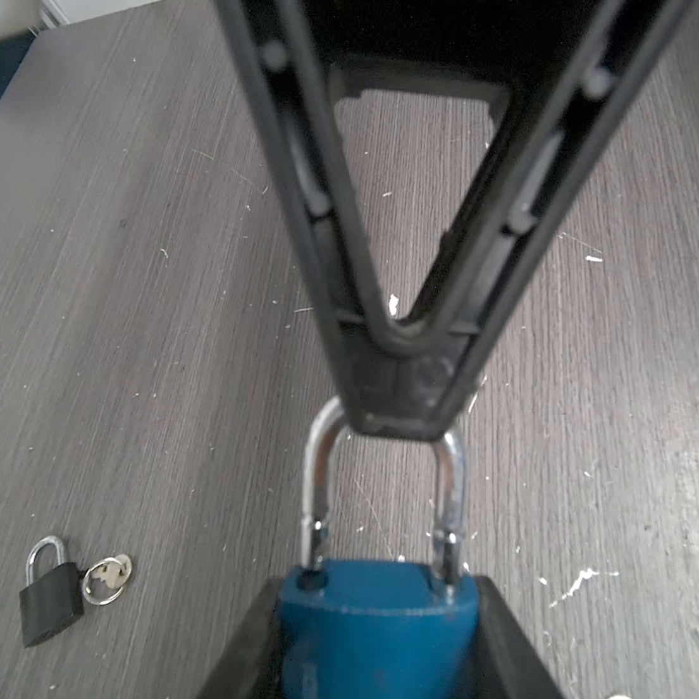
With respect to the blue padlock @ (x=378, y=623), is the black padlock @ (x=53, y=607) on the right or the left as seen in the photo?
left
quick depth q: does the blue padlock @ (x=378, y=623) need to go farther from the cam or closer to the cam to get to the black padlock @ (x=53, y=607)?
farther
